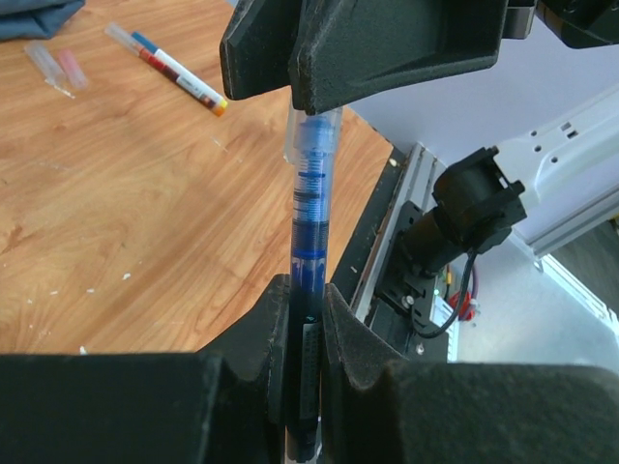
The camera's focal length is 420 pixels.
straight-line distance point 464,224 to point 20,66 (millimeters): 423
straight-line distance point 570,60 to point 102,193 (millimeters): 653
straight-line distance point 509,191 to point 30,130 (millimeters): 412
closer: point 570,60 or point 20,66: point 20,66
